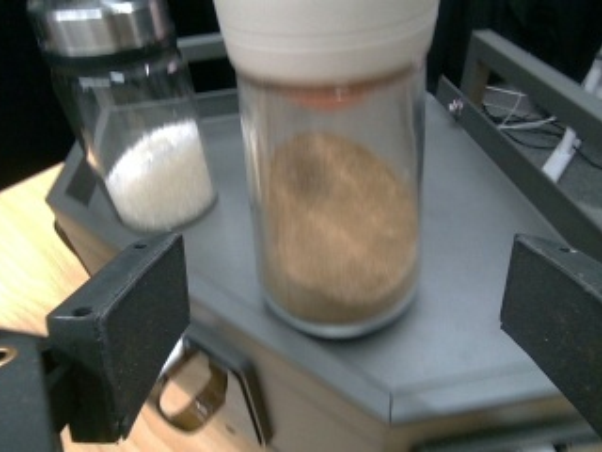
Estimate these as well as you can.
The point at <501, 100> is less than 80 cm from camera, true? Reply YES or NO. NO
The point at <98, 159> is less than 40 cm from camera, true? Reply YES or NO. YES
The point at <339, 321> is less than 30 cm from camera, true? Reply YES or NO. YES
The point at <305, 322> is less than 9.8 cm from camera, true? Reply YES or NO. NO
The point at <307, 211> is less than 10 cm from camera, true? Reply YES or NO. NO
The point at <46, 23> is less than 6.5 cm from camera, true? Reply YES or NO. NO
